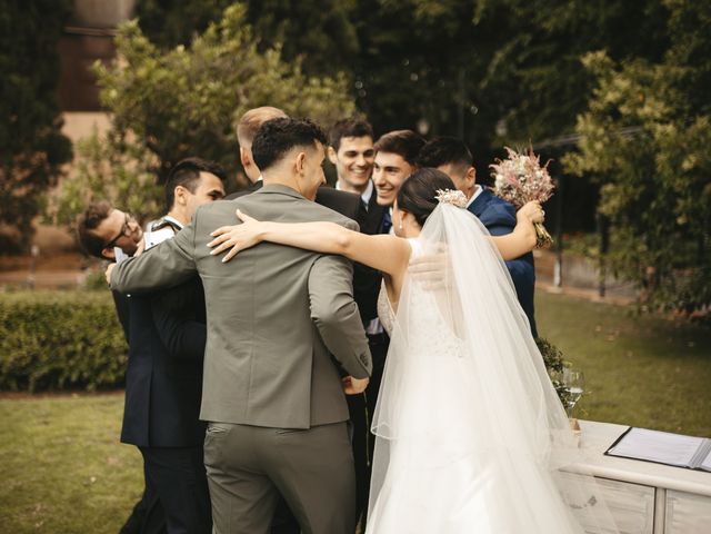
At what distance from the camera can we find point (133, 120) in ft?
27.2

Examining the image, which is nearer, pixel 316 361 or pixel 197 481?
pixel 316 361

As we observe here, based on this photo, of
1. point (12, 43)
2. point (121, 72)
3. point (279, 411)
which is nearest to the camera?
point (279, 411)

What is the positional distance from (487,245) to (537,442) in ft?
2.66

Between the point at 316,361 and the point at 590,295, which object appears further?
the point at 590,295

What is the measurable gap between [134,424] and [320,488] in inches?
39.2

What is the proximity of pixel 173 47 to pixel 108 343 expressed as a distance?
7.50 metres

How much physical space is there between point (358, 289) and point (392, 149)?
1.20 m

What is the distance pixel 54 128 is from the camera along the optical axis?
1360 cm

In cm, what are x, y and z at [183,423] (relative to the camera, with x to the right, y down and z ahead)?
(-74, 68, 322)

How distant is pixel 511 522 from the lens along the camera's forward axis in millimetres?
2678

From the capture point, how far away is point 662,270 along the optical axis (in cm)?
876

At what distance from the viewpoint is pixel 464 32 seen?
1970 cm

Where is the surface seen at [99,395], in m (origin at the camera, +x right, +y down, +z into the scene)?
(-2.59, 1.30, 7.53)

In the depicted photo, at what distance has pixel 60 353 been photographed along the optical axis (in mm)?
7457

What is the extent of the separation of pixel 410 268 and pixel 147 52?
6372 mm

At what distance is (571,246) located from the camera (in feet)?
55.2

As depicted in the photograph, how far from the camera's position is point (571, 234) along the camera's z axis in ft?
69.3

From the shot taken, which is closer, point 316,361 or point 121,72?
point 316,361

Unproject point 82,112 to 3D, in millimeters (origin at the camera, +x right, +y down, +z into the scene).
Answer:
(-6403, -3612, 17484)

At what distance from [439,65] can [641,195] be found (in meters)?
14.0

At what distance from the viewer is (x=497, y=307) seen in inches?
117

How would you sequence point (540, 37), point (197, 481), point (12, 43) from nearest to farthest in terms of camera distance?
point (197, 481), point (12, 43), point (540, 37)
